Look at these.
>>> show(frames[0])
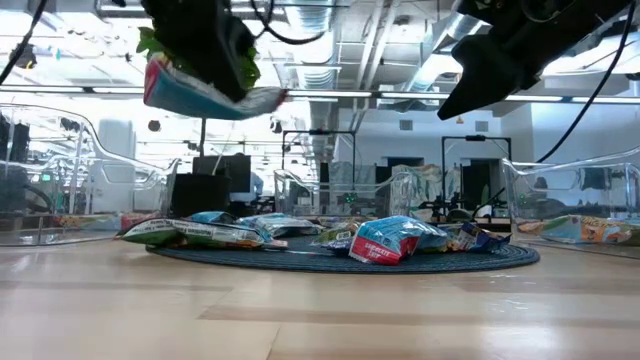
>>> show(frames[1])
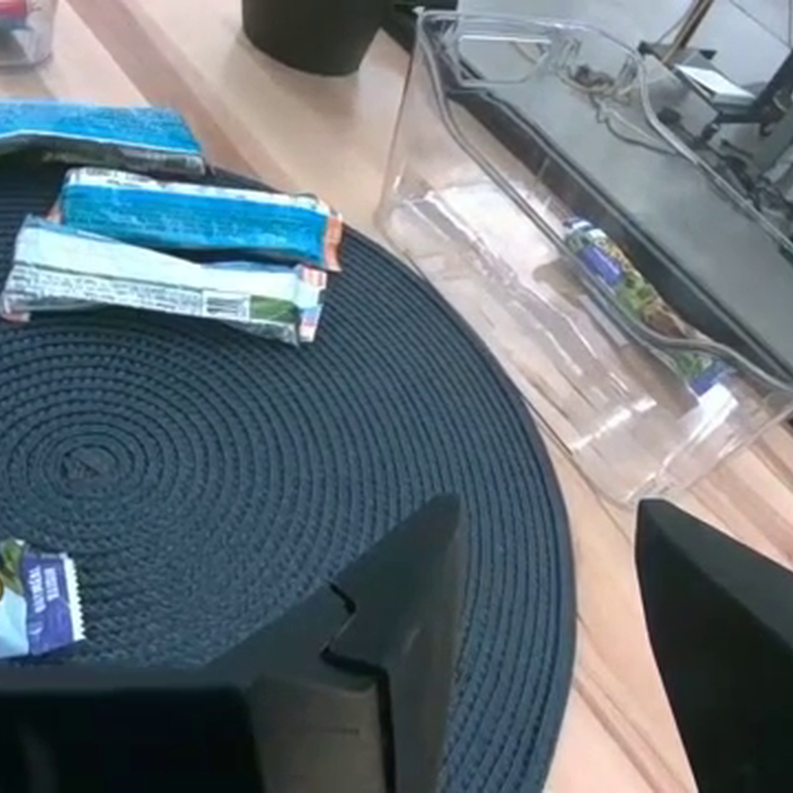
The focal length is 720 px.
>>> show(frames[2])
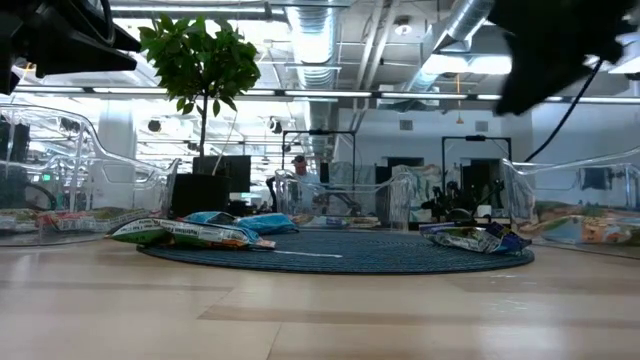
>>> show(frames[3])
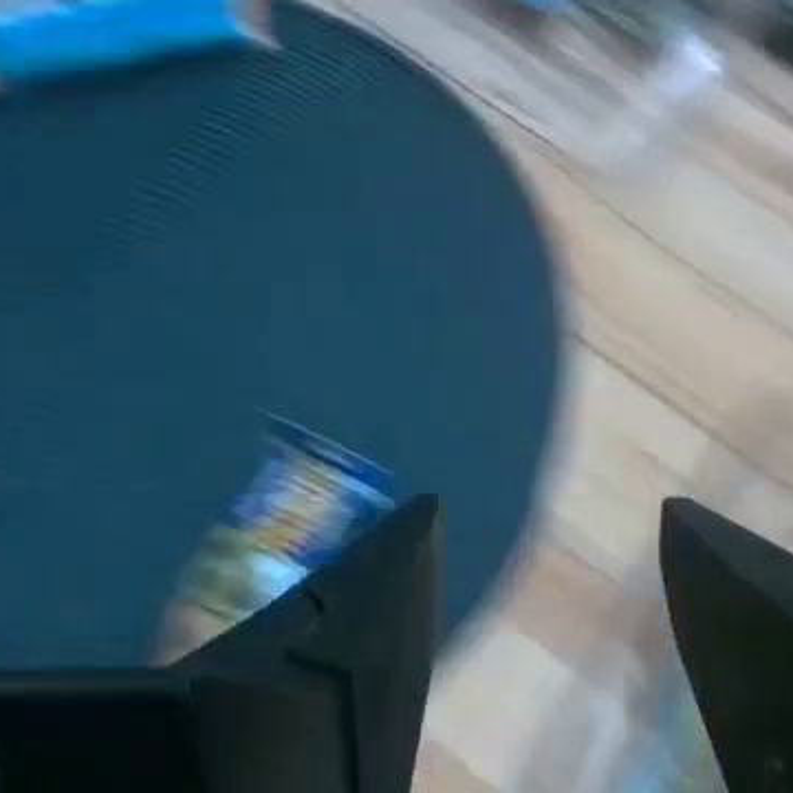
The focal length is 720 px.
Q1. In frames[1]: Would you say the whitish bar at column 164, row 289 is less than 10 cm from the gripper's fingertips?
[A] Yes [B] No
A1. B

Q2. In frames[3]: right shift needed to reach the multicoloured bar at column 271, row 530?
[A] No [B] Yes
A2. A

